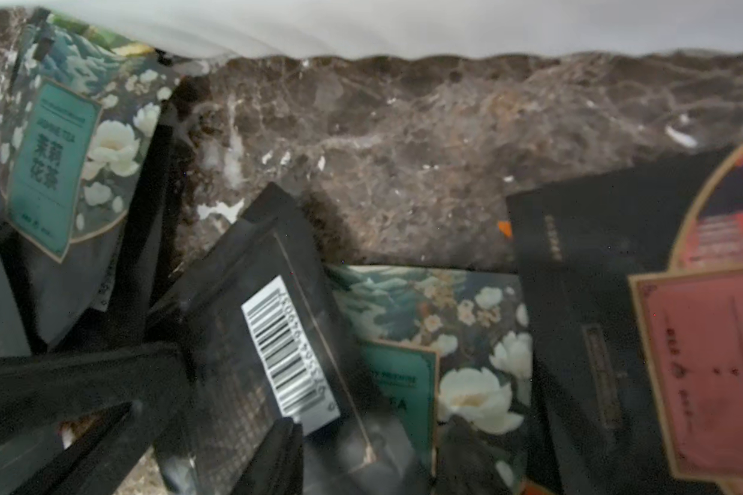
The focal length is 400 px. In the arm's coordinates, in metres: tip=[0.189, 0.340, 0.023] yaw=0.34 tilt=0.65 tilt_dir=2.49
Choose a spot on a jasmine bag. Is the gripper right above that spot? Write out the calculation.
Jasmine bag: pixel (472, 329)
Where the gripper would land: (372, 422)
Offset right in the picture ~ 0.024 m
Offset up in the picture ~ 0.022 m
Picture right, in the arm's axes = (cos(yaw), sin(yaw)) = (cos(0.34), sin(0.34)) = (0.943, 0.333)
Picture up, in the arm's axes = (-sin(yaw), cos(yaw)) = (-0.333, 0.943)
Move = offset right * picture right + offset up * picture up = 0.024 * (0.943, 0.333) + 0.022 * (-0.333, 0.943) = (0.015, 0.029) m
Target = tip + move = (0.189, 0.340) + (0.015, 0.029) = (0.204, 0.369) m
Length of the move = sqrt(0.015**2 + 0.029**2) = 0.033 m
Lined up (within 0.02 m)? 0.033 >= 0.02, so no
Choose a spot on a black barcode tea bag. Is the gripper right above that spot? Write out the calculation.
Black barcode tea bag: pixel (286, 347)
Where the gripper would land: (372, 422)
Offset right in the picture ~ -0.026 m
Offset up in the picture ~ 0.013 m
Picture right, in the arm's axes = (cos(yaw), sin(yaw)) = (cos(0.34), sin(0.34)) = (0.943, 0.333)
Picture up, in the arm's axes = (-sin(yaw), cos(yaw)) = (-0.333, 0.943)
Move = offset right * picture right + offset up * picture up = -0.026 * (0.943, 0.333) + 0.013 * (-0.333, 0.943) = (-0.029, 0.004) m
Target = tip + move = (0.189, 0.340) + (-0.029, 0.004) = (0.160, 0.344) m
Length of the move = sqrt((-0.029)**2 + 0.004**2) = 0.029 m
Lined up (within 0.02 m)? 0.029 >= 0.02, so no
